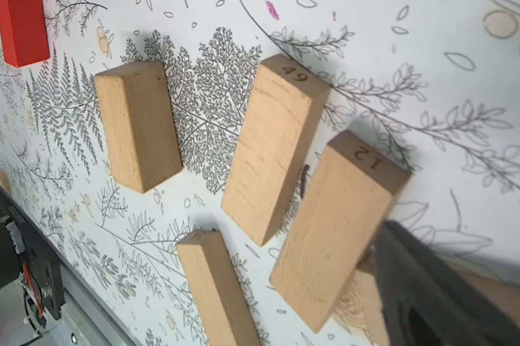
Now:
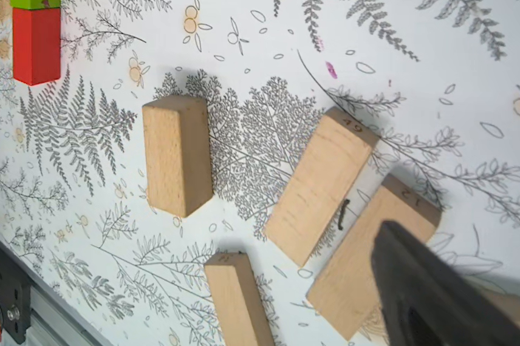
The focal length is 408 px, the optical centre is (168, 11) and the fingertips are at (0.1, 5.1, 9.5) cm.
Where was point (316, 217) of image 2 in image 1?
[266, 186]
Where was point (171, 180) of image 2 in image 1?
[125, 153]
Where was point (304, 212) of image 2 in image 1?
[254, 182]
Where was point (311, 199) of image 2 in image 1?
[259, 166]
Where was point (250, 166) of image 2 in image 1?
[210, 132]
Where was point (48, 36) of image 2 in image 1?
[29, 15]
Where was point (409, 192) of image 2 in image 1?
[367, 151]
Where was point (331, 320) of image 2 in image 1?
[296, 308]
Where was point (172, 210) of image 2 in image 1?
[131, 185]
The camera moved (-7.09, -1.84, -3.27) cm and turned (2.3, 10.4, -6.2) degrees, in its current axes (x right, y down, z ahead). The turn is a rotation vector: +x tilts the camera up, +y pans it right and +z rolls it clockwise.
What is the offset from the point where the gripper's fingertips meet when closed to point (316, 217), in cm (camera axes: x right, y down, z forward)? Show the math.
Match in image 1: (266, 186)
Lens distortion: small
Without the rotation = (266, 186) rotated by (-2.3, -10.4, 6.2) degrees = (171, 207)
Disparity in x = 171 - 316 = -145 px
Pixels from centre = 171 - 168 = 3 px
Depth = (focal length × move right - pixels from centre × move ahead) / disparity = (408 × (-7.09) - 3 × (-3.27)) / (-145) = (-2892.72 - (-9.81)) / (-145) = -2882.91 / (-145) = 19.9 cm
Right of the camera ≈ 7.2 cm
Down from the camera ≈ 9.3 cm
From the fingertips = (right, down, depth) - fingertips = (7.2, 9.3, 19.9) - (0.1, 5.1, 9.5) = (7.1, 4.2, 10.4) cm
Would the fingertips close on that exact spot? no
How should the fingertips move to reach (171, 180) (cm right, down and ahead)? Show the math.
Match in image 1: (125, 153)
Lens distortion: small
Without the rotation = (125, 153) rotated by (-2.3, -10.4, 6.2) degrees = (29, 168)
Disparity in x = 29 - 171 = -142 px
Pixels from centre = 29 - 168 = -139 px
Depth = (focal length × move right - pixels from centre × move ahead) / disparity = (408 × (-7.09) - (-139) × (-3.27)) / (-142) = (-2892.72 - 454.53) / (-142) = -3347.25 / (-142) = 23.6 cm
Right of the camera ≈ 0.2 cm
Down from the camera ≈ 9.1 cm
From the fingertips = (right, down, depth) - fingertips = (0.2, 9.1, 23.6) - (0.1, 5.1, 9.5) = (0.1, 4.0, 14.1) cm
Would the fingertips close on that exact spot? no
